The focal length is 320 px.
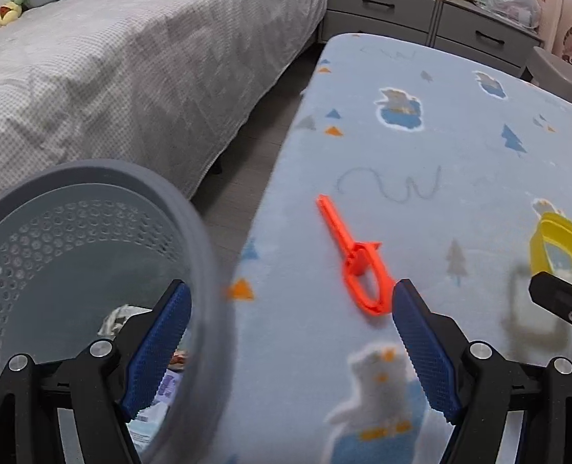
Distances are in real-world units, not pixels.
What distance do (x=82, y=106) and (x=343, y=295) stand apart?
1.262 ft

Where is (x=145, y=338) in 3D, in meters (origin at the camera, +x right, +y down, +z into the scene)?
(-0.040, 0.031, 0.080)

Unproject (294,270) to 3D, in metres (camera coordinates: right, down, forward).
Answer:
(0.005, 0.023, 0.192)

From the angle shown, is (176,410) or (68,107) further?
(68,107)

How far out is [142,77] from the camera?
40.0 centimetres

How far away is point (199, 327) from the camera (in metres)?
0.14

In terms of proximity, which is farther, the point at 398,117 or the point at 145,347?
the point at 398,117

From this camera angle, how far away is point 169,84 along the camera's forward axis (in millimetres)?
462

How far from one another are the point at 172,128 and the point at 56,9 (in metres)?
0.69

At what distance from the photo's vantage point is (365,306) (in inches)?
6.71

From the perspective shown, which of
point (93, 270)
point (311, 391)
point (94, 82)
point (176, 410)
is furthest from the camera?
point (94, 82)

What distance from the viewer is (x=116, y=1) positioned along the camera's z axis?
0.45 m

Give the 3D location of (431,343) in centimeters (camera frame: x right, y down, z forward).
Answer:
(4.2, 3.3, 8.0)

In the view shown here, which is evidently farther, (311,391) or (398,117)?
(398,117)

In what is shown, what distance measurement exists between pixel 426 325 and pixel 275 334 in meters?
0.10

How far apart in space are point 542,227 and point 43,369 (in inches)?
10.11

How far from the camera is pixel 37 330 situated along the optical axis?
246 millimetres

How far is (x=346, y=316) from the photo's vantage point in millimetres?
175

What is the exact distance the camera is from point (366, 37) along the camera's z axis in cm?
44.0

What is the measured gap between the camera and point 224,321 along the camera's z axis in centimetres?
15.3

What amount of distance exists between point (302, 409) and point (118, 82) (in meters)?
0.44

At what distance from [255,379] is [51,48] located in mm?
482

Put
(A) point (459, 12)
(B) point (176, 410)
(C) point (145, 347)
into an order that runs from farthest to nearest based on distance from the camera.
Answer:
(A) point (459, 12) > (B) point (176, 410) > (C) point (145, 347)
